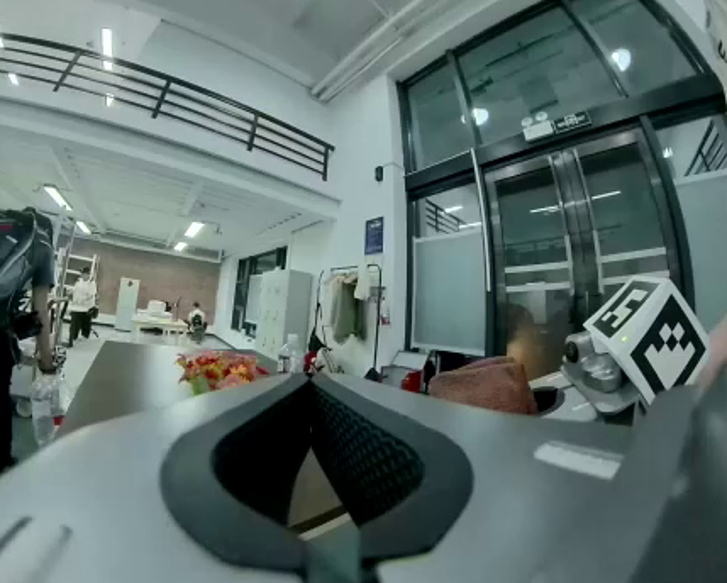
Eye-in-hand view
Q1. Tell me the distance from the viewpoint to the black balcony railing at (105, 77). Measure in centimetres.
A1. Around 137.2 cm

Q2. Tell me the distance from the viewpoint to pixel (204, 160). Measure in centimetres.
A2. Around 227.7 cm

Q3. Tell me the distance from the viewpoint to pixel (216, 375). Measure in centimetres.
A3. Around 39.7 cm

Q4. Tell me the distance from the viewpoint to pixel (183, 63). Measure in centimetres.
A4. Around 209.6 cm

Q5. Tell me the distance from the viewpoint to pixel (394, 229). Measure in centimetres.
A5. Around 299.9 cm

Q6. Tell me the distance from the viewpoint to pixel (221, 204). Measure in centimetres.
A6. Around 367.5 cm

